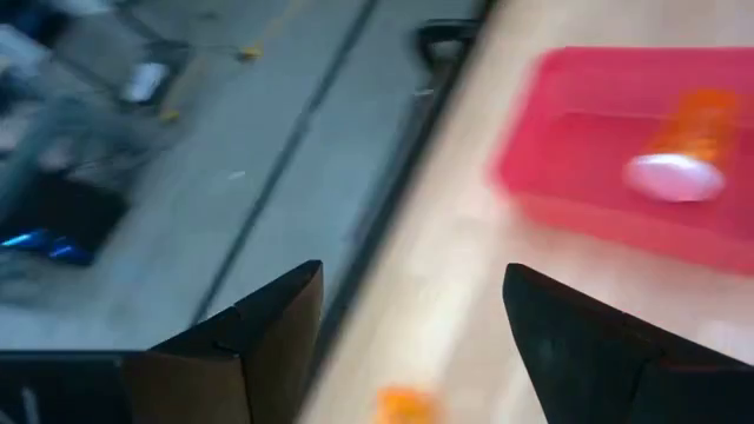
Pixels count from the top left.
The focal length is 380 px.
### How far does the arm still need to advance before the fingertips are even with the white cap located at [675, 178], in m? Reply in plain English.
Ignoring sideways offset, the white cap located at [675, 178] is ahead of the fingertips along the tool axis by 0.153 meters.

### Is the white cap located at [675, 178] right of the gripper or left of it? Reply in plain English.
With the gripper as reference, the white cap located at [675, 178] sits to the right.

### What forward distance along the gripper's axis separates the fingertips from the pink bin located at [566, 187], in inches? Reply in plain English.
To be level with the pink bin located at [566, 187], the gripper must still advance 8.1 inches.

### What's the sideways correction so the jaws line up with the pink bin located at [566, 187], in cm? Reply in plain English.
The left-right offset of the pink bin located at [566, 187] with respect to the end effector is 14.2 centimeters right.

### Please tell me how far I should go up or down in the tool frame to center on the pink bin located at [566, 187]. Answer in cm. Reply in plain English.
The up/down move of the end effector in its own frame that lines it up with the pink bin located at [566, 187] is 3.0 centimeters down.

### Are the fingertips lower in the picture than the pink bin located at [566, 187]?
Yes.

